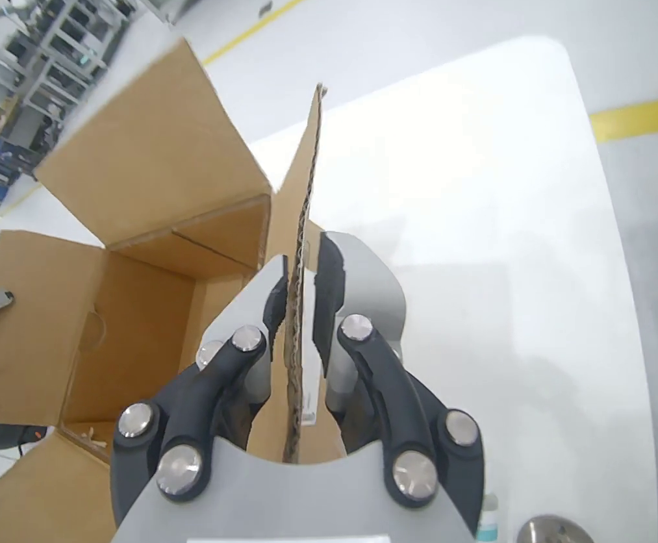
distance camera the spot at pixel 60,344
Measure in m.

0.351 metres.

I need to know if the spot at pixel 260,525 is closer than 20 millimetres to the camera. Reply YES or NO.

NO.

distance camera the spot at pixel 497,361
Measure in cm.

27.6 centimetres.

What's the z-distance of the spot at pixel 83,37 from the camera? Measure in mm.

3434 millimetres.

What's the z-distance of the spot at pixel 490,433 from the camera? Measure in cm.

26.2 centimetres.

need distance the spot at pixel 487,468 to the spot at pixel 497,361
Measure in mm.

86 millimetres.

